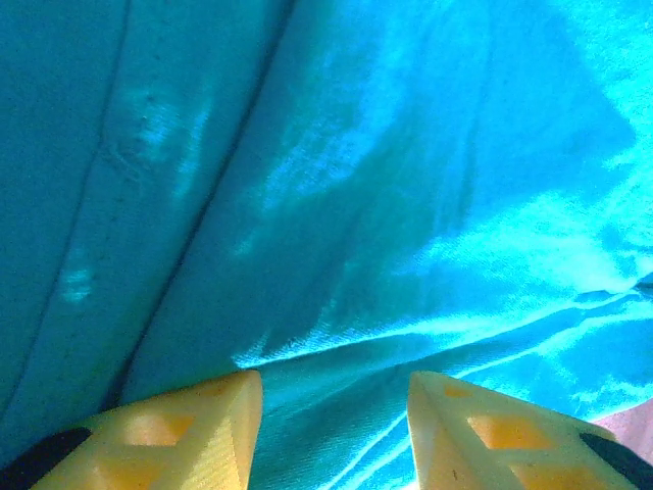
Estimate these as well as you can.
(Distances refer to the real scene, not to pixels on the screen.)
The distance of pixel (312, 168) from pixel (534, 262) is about 7.8 cm.
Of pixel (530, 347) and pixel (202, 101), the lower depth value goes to pixel (202, 101).
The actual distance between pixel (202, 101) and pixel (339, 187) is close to 2.9 cm.
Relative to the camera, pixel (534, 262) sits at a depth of 11.5 cm.
